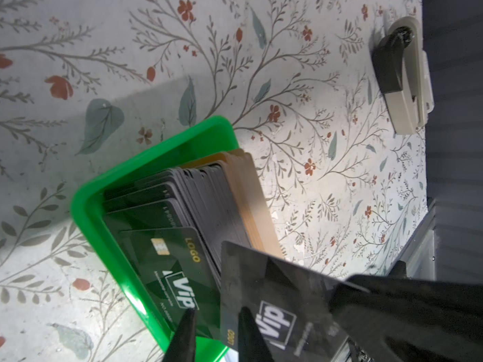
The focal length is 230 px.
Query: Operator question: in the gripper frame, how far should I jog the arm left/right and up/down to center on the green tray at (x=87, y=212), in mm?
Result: 56 millimeters left and 34 millimeters up.
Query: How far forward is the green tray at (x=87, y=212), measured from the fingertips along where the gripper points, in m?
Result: 0.026 meters.
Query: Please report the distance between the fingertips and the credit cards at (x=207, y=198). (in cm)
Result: 5.7 centimeters.
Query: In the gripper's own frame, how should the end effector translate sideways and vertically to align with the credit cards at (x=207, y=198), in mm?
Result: 3 millimeters left and 28 millimeters up.
